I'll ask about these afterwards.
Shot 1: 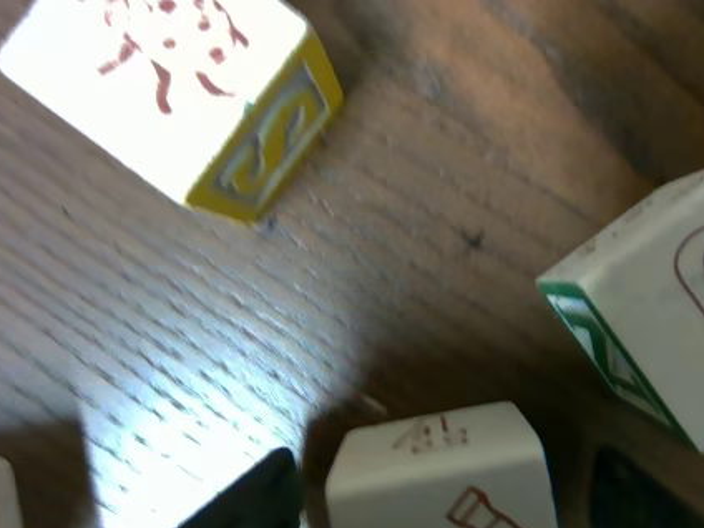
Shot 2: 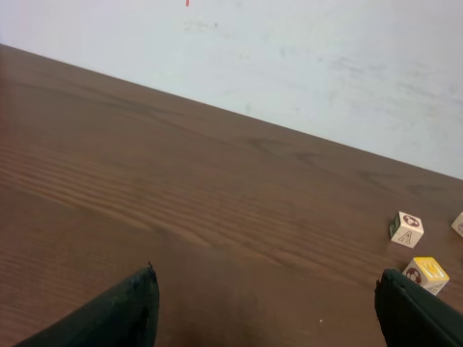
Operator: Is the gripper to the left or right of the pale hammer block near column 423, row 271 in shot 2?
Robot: left
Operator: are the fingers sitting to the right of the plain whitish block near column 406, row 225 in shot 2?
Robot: No.
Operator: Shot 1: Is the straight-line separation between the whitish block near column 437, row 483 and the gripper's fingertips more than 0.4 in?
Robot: Yes.
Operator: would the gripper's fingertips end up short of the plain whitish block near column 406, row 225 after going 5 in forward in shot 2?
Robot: Yes.
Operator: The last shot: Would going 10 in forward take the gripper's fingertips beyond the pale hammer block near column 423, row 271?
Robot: Yes.
